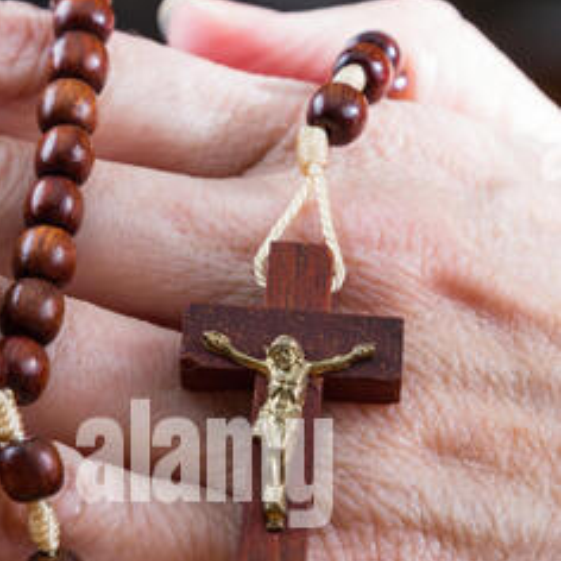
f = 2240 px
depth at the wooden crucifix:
26.8 cm.
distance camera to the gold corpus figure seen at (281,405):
26.4 cm.
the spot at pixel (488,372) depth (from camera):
28.3 cm.
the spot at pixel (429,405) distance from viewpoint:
27.9 cm.
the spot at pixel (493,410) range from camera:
28.0 cm.
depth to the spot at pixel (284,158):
30.8 cm.
